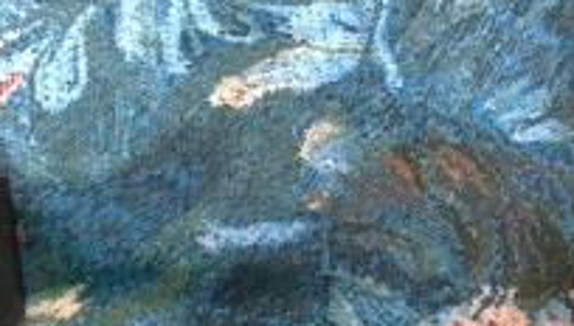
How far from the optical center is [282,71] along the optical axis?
104mm

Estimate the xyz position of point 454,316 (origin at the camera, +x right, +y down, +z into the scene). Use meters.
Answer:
(0.023, 0.021, 0.087)

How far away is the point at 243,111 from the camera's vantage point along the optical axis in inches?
3.95

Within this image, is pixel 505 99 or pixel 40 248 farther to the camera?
pixel 505 99

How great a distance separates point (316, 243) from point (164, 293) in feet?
0.075

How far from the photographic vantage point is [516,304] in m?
0.089

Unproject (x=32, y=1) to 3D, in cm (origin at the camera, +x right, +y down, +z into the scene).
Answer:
(-4.6, -2.9, 10.6)

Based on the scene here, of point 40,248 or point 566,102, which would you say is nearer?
point 40,248

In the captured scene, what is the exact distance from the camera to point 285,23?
0.109 meters

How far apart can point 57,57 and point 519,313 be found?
83 mm

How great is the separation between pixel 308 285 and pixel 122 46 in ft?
0.172

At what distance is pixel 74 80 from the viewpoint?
10.1cm

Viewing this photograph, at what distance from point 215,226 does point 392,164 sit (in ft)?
0.096

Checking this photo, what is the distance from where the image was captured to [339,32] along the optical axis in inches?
4.24

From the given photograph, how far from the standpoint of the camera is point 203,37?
0.107 meters

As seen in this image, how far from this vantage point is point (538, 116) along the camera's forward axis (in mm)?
101

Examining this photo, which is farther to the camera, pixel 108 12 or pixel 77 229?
pixel 108 12

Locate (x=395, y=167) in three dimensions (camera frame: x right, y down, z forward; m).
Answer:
(0.017, 0.001, 0.097)

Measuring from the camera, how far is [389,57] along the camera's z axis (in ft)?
0.345
